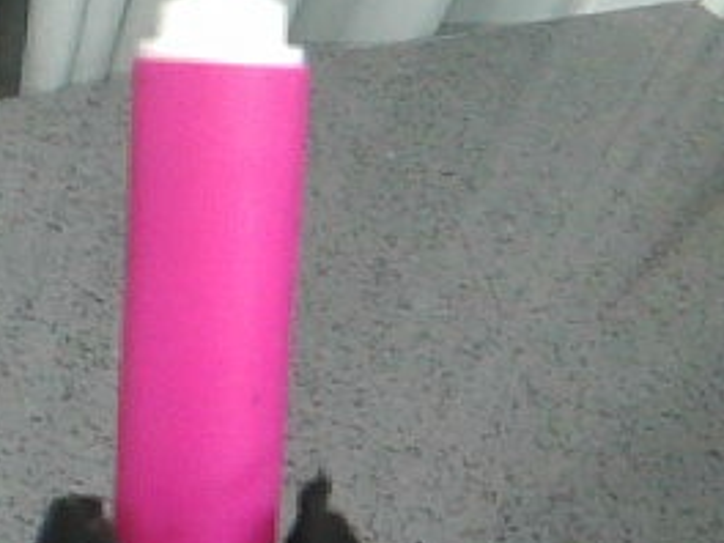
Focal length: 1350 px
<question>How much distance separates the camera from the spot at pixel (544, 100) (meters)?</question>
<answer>0.715</answer>
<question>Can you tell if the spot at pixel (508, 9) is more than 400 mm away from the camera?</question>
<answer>yes</answer>
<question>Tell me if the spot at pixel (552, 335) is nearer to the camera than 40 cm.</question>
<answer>no</answer>
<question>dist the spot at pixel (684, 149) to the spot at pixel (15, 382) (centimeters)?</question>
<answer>42.0</answer>
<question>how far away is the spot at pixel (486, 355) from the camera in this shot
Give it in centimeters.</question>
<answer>54.0</answer>
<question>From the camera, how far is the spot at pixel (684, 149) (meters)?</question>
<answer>0.730</answer>
